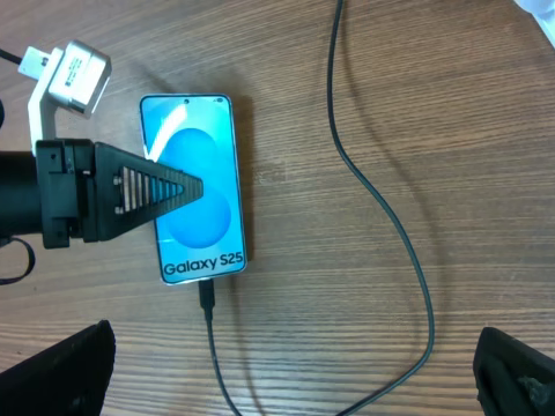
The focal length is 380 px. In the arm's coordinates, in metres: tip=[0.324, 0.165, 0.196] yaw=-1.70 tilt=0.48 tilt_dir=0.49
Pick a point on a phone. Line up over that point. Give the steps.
Phone: at (189, 138)
Going straight down, the gripper lands at: (372, 241)
Error right in the picture ≈ -0.137 m
Error up in the picture ≈ 0.079 m
Picture right, in the arm's axes = (cos(yaw), sin(yaw)) = (cos(-1.70), sin(-1.70)) = (-0.129, -0.992)
Picture up, in the arm's axes = (-sin(yaw), cos(yaw)) = (0.992, -0.129)
Move = error right × picture right + error up × picture up = -0.137 × (-0.129, -0.992) + 0.079 × (0.992, -0.129) = (0.096, 0.126) m
Goal = tip + move = (0.324, 0.165) + (0.096, 0.126) = (0.420, 0.291) m
Length of the move = √(0.096² + 0.126²) = 0.158 m
Lined up before the move (within 0.02 m)? 0.158 ≥ 0.02, so no
